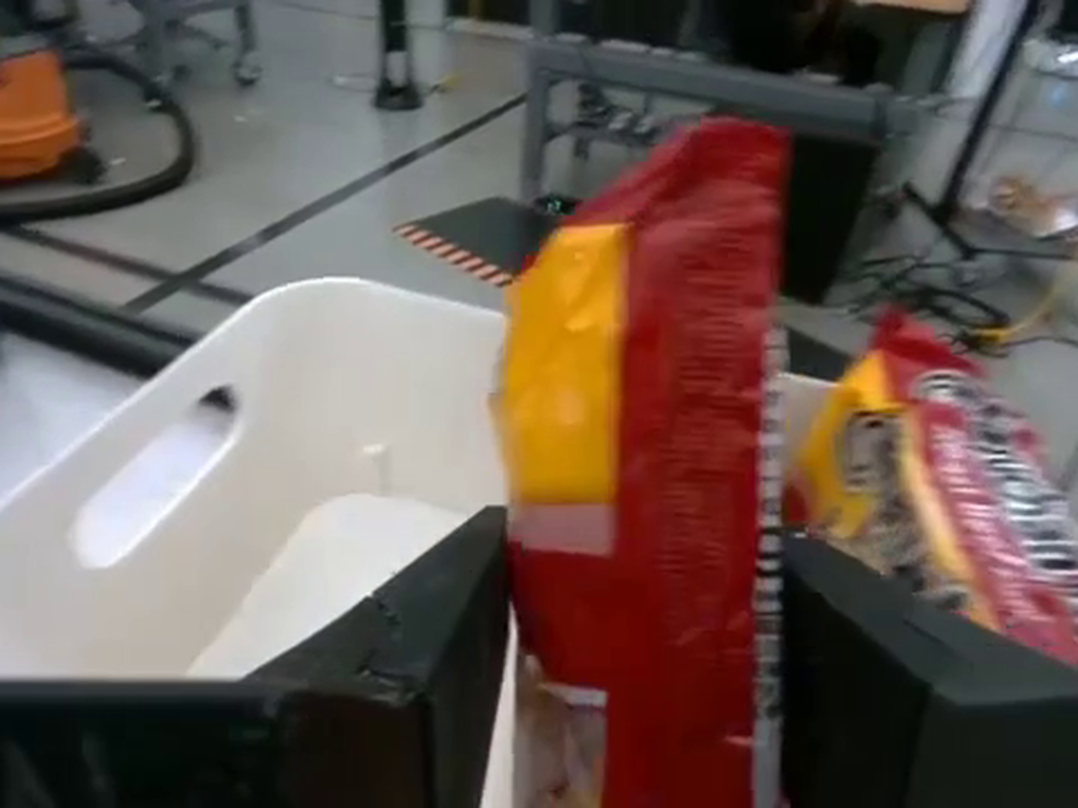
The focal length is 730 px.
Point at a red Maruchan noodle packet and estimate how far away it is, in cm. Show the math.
Location: (636, 402)
Endpoints: (505, 461), (779, 466)
Apparent size = √((779 - 505)² + (466 - 461)²) = 274 px
Real size ≈ 3.1 cm
Depth = focal length · real size / apparent size = 730 · 3.1 / 274 = 8.3 cm
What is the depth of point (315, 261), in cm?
214.1
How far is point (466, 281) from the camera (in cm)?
211.6
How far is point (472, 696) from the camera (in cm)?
7.7
